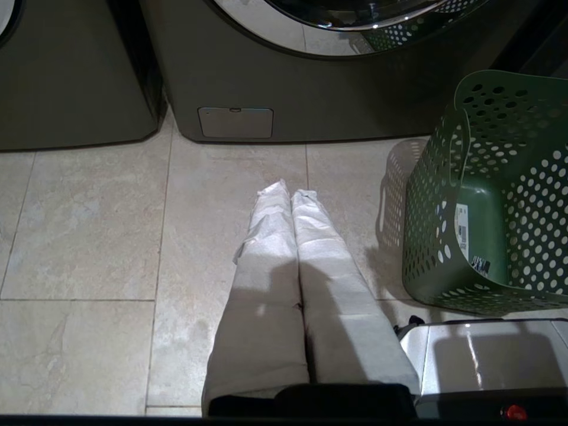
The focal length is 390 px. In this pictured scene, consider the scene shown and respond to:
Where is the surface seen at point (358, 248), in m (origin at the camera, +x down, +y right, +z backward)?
(0.082, 0.169, -0.899)

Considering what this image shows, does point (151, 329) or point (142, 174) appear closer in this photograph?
point (151, 329)

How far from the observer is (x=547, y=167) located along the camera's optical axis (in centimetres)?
80.4

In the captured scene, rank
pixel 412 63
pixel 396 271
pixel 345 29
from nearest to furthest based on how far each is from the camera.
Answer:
pixel 345 29 < pixel 412 63 < pixel 396 271

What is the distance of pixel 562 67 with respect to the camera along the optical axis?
2.516ft

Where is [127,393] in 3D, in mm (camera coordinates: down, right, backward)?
(364, -317, -741)

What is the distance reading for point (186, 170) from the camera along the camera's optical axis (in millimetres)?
941

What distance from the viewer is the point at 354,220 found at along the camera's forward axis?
36.40 inches

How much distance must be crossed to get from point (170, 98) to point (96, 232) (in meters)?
0.356

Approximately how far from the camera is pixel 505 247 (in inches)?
34.54

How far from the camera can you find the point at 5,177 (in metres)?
0.903

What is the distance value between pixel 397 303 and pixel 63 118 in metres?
0.845

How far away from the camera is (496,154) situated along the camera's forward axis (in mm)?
871

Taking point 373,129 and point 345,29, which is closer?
point 345,29

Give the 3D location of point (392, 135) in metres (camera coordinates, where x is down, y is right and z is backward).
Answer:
(-0.194, 0.267, -0.982)

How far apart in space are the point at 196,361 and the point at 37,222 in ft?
1.664

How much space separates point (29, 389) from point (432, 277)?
811 mm

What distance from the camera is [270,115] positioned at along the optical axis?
855mm

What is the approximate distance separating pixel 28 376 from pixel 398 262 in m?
0.830

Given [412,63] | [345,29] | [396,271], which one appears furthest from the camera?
[396,271]

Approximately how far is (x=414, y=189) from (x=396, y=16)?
33.9 cm

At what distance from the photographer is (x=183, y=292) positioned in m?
0.831

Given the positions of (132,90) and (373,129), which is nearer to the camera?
(132,90)
